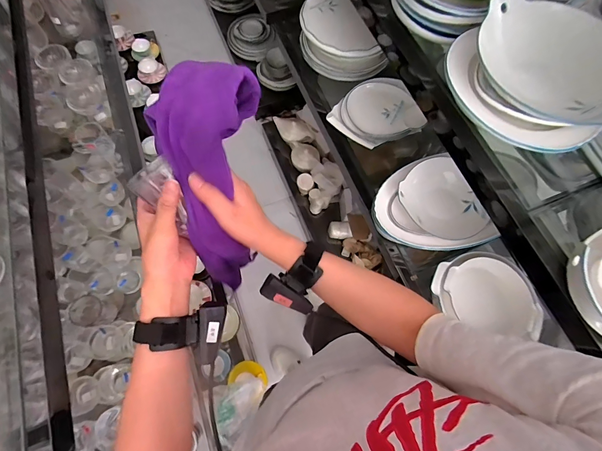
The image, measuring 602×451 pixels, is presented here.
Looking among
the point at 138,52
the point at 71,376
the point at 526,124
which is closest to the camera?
the point at 526,124

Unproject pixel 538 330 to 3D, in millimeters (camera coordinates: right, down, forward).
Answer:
(580, 258, 770)

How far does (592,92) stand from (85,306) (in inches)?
46.75

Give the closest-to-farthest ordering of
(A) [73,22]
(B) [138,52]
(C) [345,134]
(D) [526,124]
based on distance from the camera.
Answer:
1. (D) [526,124]
2. (C) [345,134]
3. (A) [73,22]
4. (B) [138,52]

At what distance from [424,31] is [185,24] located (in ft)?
7.244

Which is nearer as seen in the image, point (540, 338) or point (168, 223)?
point (168, 223)

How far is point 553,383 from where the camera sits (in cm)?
23.0

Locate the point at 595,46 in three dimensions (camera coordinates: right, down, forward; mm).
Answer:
(574, -349, 616)

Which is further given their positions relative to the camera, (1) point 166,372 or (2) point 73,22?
(2) point 73,22

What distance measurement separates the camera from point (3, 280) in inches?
19.58

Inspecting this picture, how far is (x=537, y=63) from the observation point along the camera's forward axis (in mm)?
656

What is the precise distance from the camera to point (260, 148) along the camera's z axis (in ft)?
5.340

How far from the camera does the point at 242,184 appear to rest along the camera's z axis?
1.213 feet

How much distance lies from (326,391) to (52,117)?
1.130m

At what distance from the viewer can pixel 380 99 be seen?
3.219ft

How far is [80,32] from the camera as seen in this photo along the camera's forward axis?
1.165 m

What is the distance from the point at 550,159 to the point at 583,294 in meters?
0.546

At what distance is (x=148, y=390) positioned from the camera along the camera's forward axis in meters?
0.332

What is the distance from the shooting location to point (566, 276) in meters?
0.515

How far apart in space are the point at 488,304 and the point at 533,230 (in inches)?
12.28

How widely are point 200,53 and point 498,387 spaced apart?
2.715 m

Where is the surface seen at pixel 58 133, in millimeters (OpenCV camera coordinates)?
(-768, -292, 1001)

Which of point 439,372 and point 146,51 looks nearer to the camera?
point 439,372
